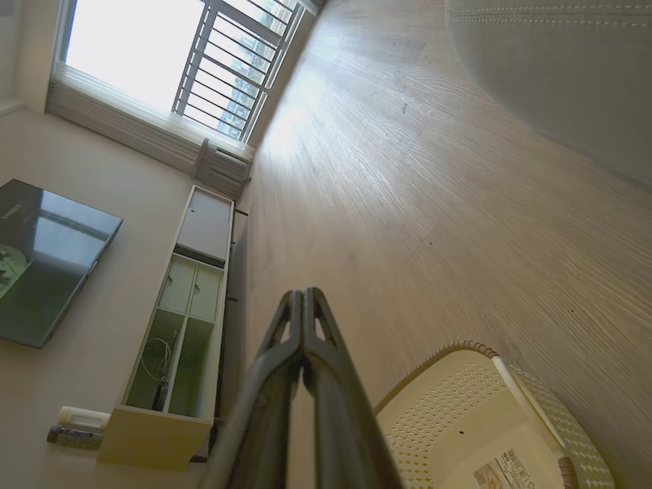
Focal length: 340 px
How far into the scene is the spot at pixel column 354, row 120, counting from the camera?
It's 1.44 metres away.
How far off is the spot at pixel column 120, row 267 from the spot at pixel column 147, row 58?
My estimate is 2.61 metres.
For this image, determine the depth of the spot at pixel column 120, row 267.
Maybe 2.15 metres.
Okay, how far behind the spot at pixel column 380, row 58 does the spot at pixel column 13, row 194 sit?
About 0.66 metres further away.
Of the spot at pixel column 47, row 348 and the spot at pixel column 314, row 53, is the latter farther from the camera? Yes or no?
yes
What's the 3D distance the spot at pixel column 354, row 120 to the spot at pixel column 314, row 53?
Looks like 1.64 metres.
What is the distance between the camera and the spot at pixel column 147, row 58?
Around 3.46 metres.
